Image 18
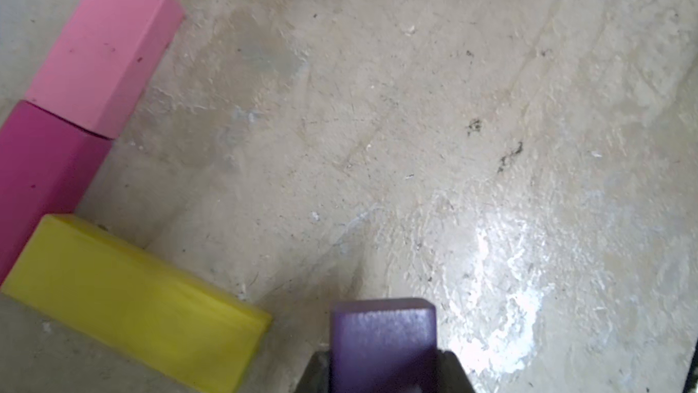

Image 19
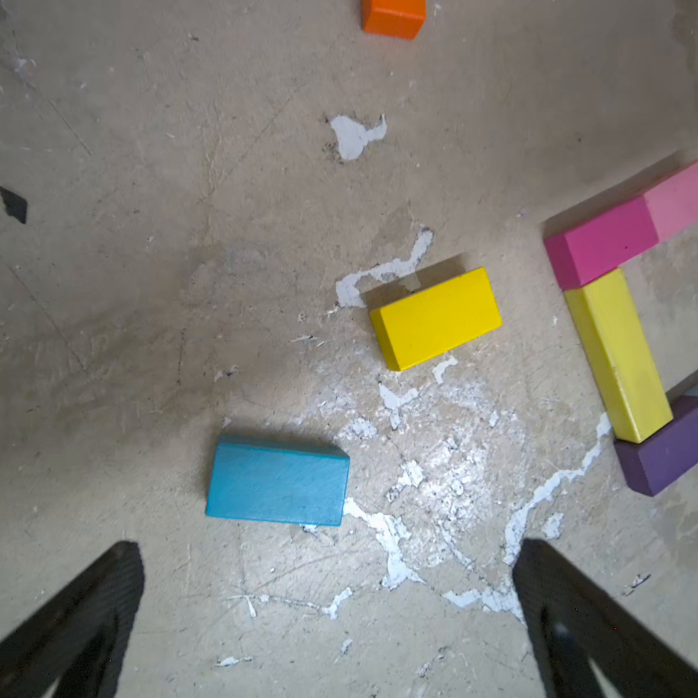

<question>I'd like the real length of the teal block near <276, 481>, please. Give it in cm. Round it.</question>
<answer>6 centimeters.</answer>
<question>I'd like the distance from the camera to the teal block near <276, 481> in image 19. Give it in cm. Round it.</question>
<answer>17 centimeters.</answer>
